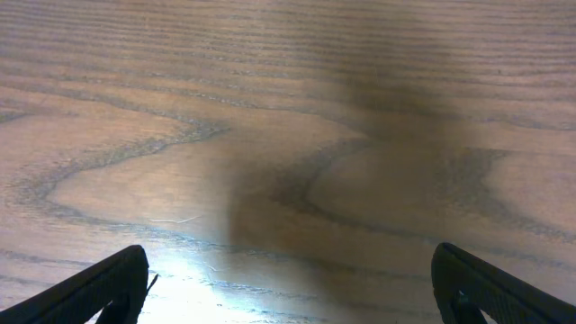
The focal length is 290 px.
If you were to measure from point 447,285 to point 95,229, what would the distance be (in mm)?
164

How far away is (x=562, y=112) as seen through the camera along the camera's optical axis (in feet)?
0.554

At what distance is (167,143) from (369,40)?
134mm

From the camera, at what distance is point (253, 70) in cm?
17.2

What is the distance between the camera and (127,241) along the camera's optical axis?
15.3 centimetres

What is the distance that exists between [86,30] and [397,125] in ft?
0.636

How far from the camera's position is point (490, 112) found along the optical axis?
0.553 feet

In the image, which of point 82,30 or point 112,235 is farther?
point 82,30

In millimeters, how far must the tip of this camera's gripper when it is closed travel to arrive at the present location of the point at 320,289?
66

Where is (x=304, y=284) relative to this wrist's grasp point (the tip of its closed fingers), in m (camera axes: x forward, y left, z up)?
(0.055, -0.010, -0.029)

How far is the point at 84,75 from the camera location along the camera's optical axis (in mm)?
170

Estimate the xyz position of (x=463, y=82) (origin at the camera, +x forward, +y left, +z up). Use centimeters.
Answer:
(17.2, -10.6, 4.7)

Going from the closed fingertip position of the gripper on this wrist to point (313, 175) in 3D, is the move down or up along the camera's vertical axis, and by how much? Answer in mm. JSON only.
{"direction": "up", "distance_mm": 27}

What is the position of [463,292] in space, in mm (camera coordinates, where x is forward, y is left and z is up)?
(77, -47, -35)

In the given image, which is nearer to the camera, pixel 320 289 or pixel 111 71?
pixel 320 289

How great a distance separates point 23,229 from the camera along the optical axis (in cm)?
15.4

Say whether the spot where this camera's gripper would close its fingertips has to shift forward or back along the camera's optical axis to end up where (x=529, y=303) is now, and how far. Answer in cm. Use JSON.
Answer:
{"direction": "back", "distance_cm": 3.4}

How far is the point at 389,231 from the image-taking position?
15.5 centimetres

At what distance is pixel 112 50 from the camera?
0.173 metres

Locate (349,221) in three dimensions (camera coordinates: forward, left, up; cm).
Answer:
(15.6, -3.4, -3.3)

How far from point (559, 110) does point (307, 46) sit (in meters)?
0.152

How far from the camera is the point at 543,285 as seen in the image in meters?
0.151

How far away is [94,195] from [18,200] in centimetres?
4.1

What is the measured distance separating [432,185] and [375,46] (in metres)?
0.088

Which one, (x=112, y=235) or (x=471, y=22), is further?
(x=471, y=22)
